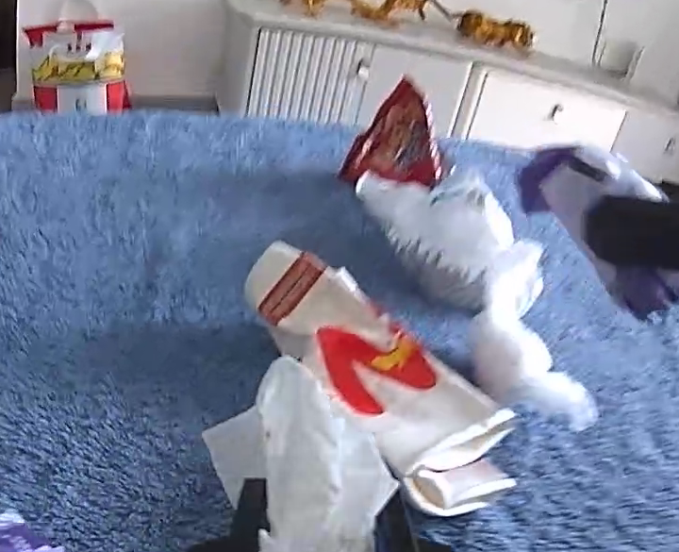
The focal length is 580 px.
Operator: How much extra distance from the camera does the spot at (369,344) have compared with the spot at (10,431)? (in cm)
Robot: about 4.5 centimetres
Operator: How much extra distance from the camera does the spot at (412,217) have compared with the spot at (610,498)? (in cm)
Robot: about 9.5 centimetres
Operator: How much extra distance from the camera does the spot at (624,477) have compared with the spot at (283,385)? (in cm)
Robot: about 11.2 centimetres
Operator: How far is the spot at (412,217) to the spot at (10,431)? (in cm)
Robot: about 22.9 centimetres
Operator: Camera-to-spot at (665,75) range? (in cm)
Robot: about 198.1 centimetres
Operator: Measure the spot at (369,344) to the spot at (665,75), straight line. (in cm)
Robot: about 234.2 centimetres
